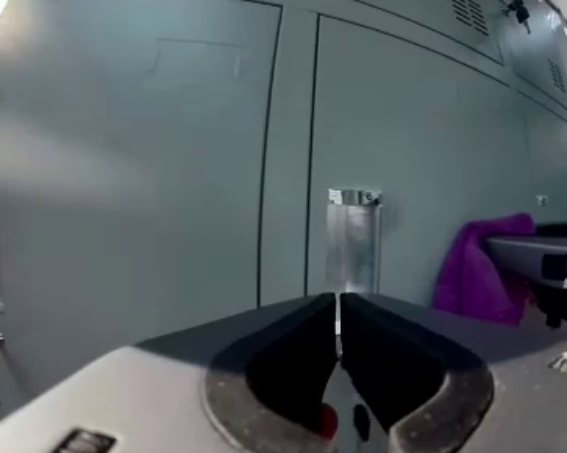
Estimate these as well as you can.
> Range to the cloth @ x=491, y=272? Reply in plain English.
The range from the camera to the cloth @ x=491, y=272 is 144 mm.
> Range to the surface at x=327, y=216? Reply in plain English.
The range from the camera to the surface at x=327, y=216 is 160 mm.
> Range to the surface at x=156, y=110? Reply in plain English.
The range from the camera to the surface at x=156, y=110 is 138 mm.
